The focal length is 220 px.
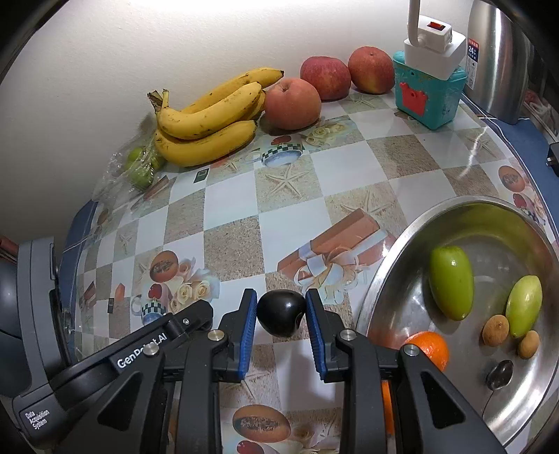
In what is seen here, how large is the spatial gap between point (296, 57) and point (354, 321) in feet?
1.24

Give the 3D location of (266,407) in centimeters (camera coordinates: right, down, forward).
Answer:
(-1.0, 13.7, 13.7)

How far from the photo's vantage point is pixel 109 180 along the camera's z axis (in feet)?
1.12

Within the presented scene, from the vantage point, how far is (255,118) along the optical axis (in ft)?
0.91

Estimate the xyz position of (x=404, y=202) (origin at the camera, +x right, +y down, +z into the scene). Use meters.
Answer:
(0.113, -0.034, 0.167)

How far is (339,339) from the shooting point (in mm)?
76

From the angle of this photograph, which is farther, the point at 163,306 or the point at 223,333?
the point at 163,306

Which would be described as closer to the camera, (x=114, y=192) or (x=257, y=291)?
(x=257, y=291)

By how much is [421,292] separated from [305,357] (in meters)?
0.10

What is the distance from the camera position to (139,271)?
0.24 meters

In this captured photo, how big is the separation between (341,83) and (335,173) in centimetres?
15.1

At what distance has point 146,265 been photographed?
0.24 meters

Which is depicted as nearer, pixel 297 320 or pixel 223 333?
pixel 223 333

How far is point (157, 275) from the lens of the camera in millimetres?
228

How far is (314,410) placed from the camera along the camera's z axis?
0.13m

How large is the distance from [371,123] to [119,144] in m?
0.49

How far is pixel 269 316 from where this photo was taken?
10.9cm

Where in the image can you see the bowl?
[464, 223]
